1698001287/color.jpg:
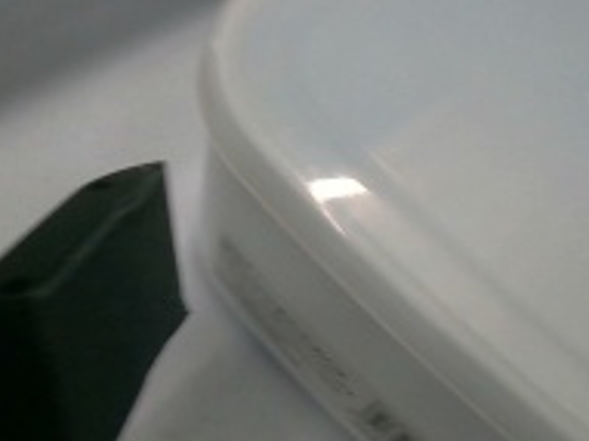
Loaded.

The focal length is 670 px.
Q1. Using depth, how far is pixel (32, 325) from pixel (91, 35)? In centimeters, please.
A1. Roughly 12.6 cm in a straight line.

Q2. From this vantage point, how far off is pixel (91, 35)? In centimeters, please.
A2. About 18.6 cm from the camera.

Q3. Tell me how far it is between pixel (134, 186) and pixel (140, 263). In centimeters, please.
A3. The distance is about 1.1 cm.

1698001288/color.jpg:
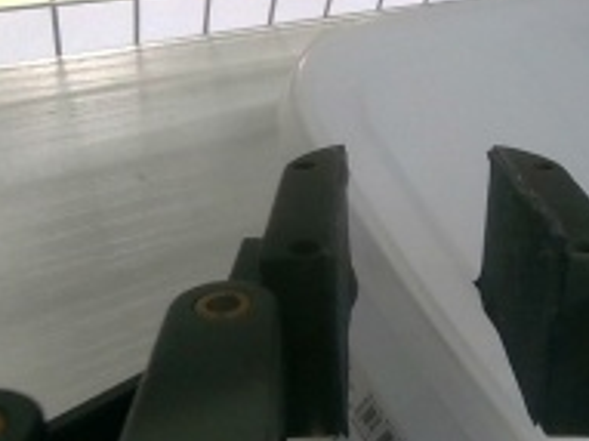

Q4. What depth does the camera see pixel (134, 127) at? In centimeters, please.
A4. Around 21.1 cm.

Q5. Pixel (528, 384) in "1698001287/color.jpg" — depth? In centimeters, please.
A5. 9.5 cm from the camera.

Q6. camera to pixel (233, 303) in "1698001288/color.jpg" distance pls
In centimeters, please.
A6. 7.4 cm, roughly.

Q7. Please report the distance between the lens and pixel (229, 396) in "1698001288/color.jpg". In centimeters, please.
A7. The camera is 5.9 cm from pixel (229, 396) in "1698001288/color.jpg".

